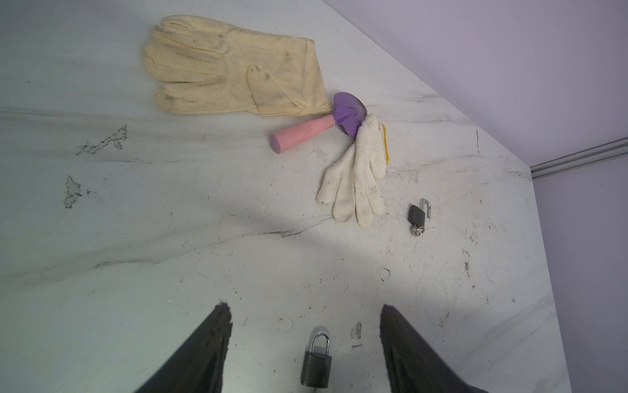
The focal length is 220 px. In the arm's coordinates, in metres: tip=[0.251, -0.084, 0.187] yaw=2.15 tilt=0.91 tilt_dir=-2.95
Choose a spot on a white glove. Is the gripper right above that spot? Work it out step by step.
White glove: pixel (234, 68)
Going straight down, the gripper lands at: (236, 297)
Gap right in the picture ≈ -0.033 m
Gap up in the picture ≈ 0.269 m
Picture right, in the arm's axes = (cos(yaw), sin(yaw)) = (cos(2.15), sin(2.15)) = (-0.547, 0.837)
Picture up, in the arm's axes = (-sin(yaw), cos(yaw)) = (-0.837, -0.547)
Move = gap right * picture right + gap up * picture up = -0.033 * (-0.547, 0.837) + 0.269 * (-0.837, -0.547) = (-0.207, -0.175) m
Goal = tip + move = (0.251, -0.084) + (-0.207, -0.175) = (0.044, -0.259) m
Length of the move = sqrt((-0.207)^2 + (-0.175)^2) = 0.271 m
Lined up (within 0.02 m)? 0.271 >= 0.02, so no
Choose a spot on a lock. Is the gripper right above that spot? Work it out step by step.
Lock: pixel (417, 215)
Going straight down, the gripper lands at: (236, 297)
Gap right in the picture ≈ 0.292 m
Gap up in the picture ≈ 0.115 m
Picture right, in the arm's axes = (cos(yaw), sin(yaw)) = (cos(2.15), sin(2.15)) = (-0.547, 0.837)
Picture up, in the arm's axes = (-sin(yaw), cos(yaw)) = (-0.837, -0.547)
Move = gap right * picture right + gap up * picture up = 0.292 * (-0.547, 0.837) + 0.115 * (-0.837, -0.547) = (-0.256, 0.181) m
Goal = tip + move = (0.251, -0.084) + (-0.256, 0.181) = (-0.005, 0.097) m
Length of the move = sqrt((-0.256)^2 + 0.181^2) = 0.314 m
Lined up (within 0.02 m)? 0.314 >= 0.02, so no
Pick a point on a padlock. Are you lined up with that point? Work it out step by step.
Padlock: pixel (317, 362)
Going straight down, the gripper lands at: (236, 297)
Gap right in the picture ≈ 0.093 m
Gap up in the picture ≈ -0.064 m
Picture right, in the arm's axes = (cos(yaw), sin(yaw)) = (cos(2.15), sin(2.15)) = (-0.547, 0.837)
Picture up, in the arm's axes = (-sin(yaw), cos(yaw)) = (-0.837, -0.547)
Move = gap right * picture right + gap up * picture up = 0.093 * (-0.547, 0.837) + (-0.064) * (-0.837, -0.547) = (0.003, 0.113) m
Goal = tip + move = (0.251, -0.084) + (0.003, 0.113) = (0.254, 0.029) m
Length of the move = sqrt(0.003^2 + 0.113^2) = 0.113 m
Lined up (within 0.02 m)? 0.113 >= 0.02, so no
